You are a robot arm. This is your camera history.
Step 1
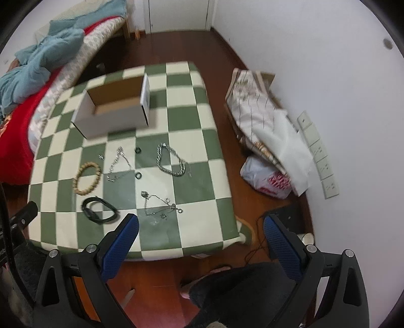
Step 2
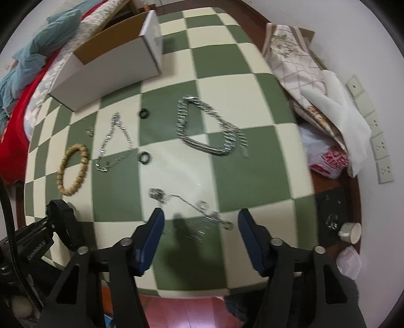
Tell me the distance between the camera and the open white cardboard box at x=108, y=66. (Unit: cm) 14.5 cm.
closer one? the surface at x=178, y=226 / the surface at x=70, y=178 The surface at x=178, y=226.
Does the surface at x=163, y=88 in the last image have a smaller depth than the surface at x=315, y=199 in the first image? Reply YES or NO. YES.
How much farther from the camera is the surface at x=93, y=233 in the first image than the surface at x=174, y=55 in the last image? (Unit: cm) 4.9 cm.
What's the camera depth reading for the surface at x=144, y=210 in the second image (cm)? 14.9 cm.
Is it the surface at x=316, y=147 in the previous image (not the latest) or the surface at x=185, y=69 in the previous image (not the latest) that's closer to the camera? The surface at x=185, y=69 in the previous image (not the latest).
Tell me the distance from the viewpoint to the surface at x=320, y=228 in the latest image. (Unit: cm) 47.8 cm.
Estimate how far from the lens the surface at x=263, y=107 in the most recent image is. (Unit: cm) 15.7 cm.
